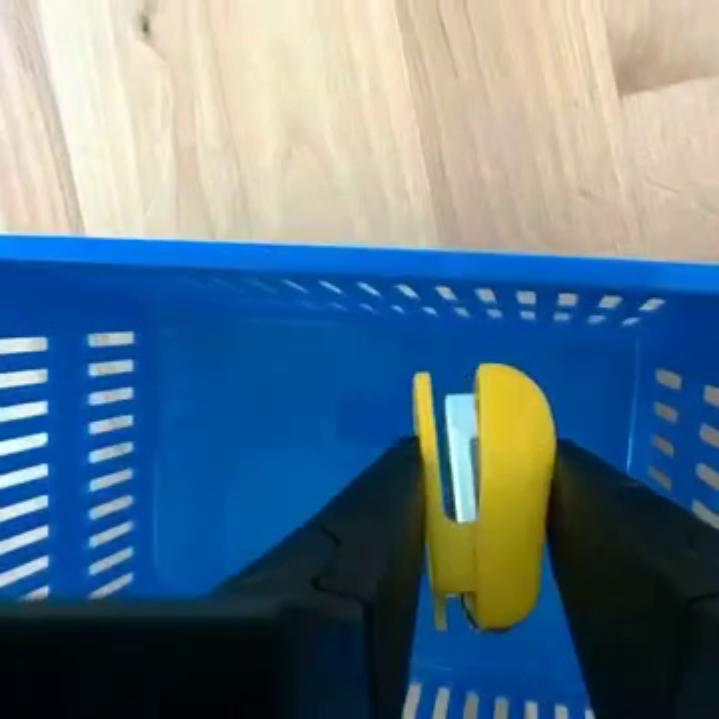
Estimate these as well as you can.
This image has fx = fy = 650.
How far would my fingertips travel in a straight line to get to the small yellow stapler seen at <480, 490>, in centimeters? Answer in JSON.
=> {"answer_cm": 1.5}
